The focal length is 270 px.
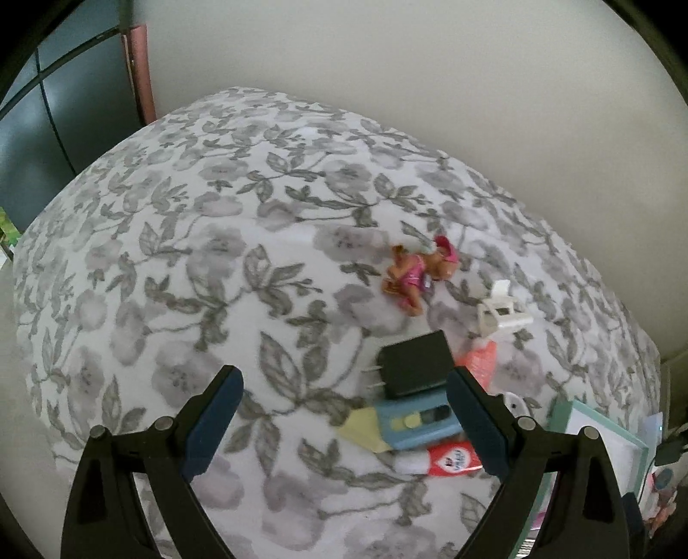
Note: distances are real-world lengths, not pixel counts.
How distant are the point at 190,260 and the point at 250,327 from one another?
0.099 meters

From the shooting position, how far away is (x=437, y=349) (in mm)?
184

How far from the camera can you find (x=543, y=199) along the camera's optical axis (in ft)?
1.138

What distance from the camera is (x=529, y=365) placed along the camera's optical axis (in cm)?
21.3

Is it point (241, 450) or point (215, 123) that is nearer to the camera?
point (241, 450)

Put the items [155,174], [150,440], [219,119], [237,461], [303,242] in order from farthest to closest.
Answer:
1. [219,119]
2. [155,174]
3. [303,242]
4. [237,461]
5. [150,440]

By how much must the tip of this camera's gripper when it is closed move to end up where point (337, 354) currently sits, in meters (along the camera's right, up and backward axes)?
(-0.004, -0.011, -0.072)

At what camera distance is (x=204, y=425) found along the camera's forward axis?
0.071 metres

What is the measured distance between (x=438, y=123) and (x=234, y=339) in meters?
0.466

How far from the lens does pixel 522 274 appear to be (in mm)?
269

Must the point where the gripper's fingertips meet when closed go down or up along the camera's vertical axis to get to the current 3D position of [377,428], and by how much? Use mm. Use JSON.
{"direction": "down", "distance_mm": 57}

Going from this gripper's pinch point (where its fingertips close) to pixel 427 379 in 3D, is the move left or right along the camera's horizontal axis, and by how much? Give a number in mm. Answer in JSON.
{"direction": "right", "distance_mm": 60}

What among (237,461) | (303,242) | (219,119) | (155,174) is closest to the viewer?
(237,461)

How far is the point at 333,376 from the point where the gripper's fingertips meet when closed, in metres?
0.069

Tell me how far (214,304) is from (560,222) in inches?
21.46

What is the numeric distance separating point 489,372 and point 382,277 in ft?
0.420

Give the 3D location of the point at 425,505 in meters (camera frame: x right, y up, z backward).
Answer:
(0.063, -0.162, -0.149)

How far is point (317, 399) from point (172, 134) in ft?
1.725

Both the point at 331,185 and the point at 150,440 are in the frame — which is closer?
the point at 150,440

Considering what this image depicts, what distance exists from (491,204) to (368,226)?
0.210 meters

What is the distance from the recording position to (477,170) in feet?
1.302

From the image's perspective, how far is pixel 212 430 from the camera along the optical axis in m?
0.076

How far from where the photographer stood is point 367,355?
0.205 metres

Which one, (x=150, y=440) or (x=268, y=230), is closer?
(x=150, y=440)

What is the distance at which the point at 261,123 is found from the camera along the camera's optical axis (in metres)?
0.380

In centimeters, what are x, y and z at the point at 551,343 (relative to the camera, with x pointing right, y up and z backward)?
(23.6, -5.4, -22.6)

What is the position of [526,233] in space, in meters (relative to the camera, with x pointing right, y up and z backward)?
(0.268, 0.091, -0.311)
